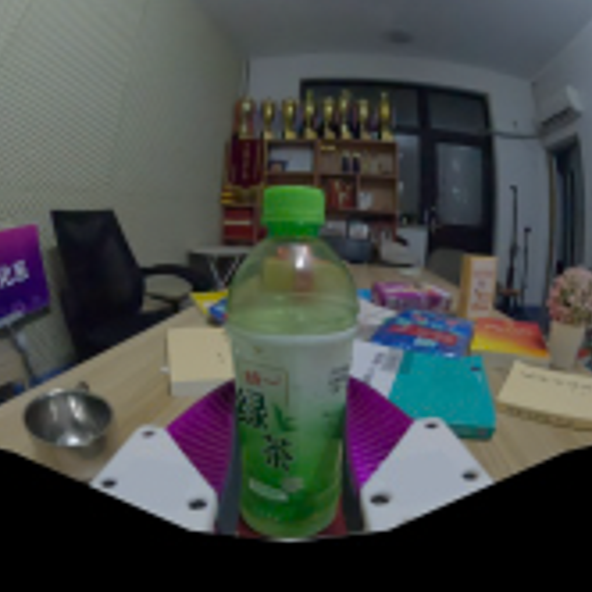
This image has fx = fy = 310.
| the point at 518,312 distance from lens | 298 cm. |
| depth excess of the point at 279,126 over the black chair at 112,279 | 171 cm. |
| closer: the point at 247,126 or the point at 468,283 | The point at 468,283. |
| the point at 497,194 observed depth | 295 cm. |
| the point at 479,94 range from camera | 268 cm. |
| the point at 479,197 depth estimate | 305 cm. |
